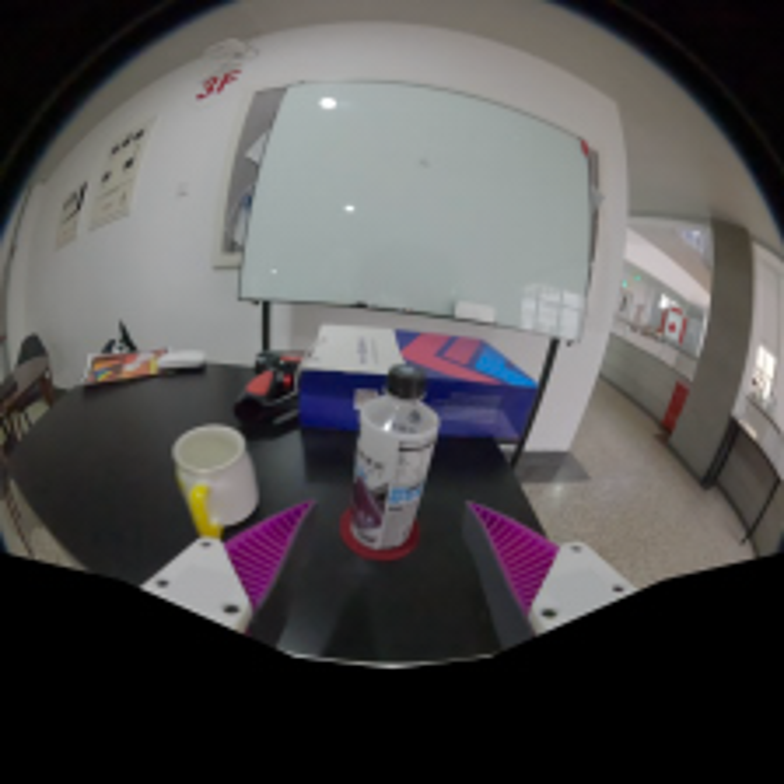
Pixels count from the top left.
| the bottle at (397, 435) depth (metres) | 0.23 |
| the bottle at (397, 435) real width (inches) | 2 |
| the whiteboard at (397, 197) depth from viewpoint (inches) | 32 |
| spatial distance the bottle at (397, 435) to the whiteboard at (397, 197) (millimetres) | 865 |
